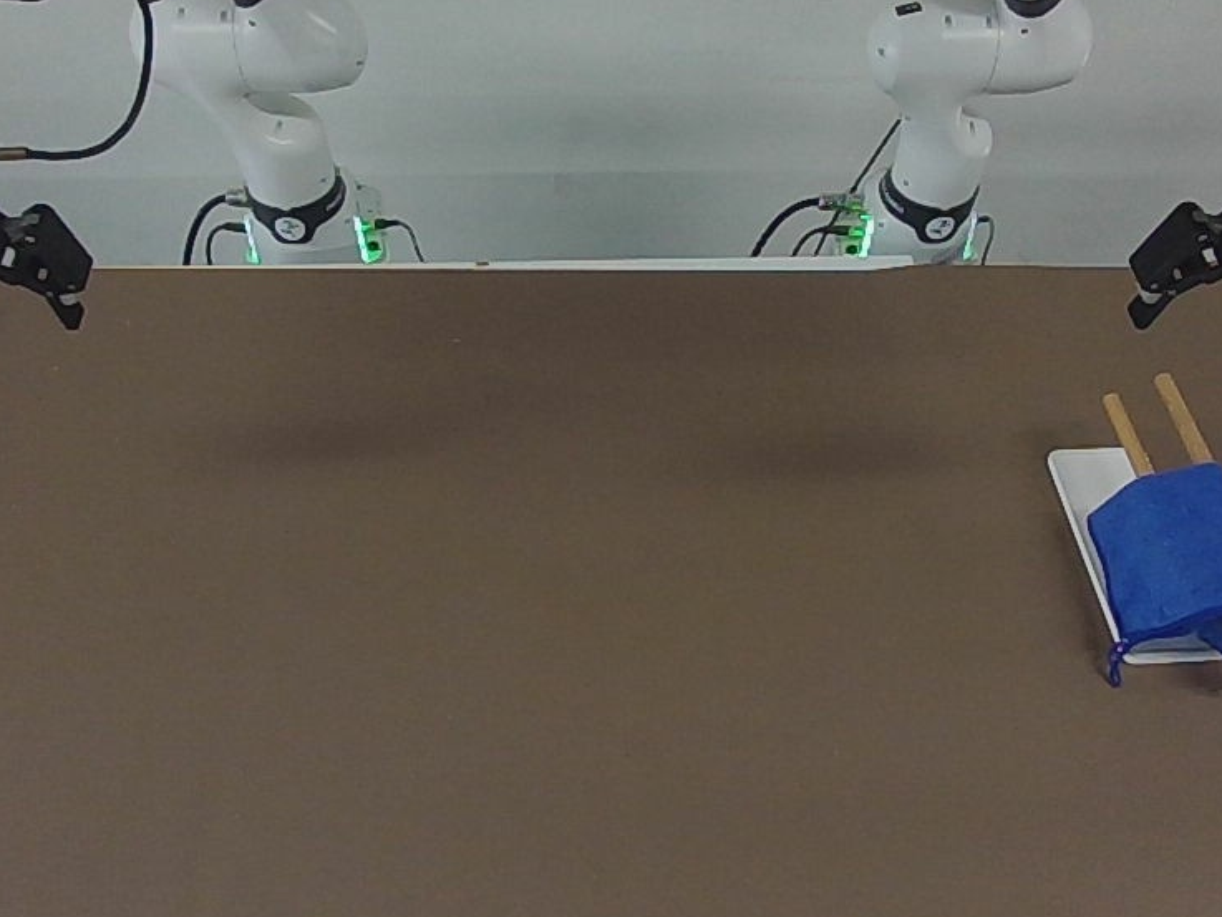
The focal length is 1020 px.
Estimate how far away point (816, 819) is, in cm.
86.3
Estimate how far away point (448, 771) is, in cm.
88.3
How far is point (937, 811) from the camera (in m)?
0.871
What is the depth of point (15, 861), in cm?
83.0
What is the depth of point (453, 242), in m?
2.022
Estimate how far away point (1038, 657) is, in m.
0.950
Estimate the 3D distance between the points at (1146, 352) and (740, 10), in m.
0.868
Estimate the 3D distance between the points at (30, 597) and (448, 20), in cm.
110.2
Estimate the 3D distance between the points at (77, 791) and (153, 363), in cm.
48.6
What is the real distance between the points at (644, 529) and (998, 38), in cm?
66.1
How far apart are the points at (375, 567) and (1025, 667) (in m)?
0.625
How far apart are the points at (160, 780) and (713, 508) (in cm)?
56.7
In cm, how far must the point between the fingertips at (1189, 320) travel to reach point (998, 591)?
34.0
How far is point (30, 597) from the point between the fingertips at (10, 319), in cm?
34.4
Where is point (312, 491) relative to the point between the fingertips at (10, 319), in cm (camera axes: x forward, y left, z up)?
30.3, -13.0, -13.4
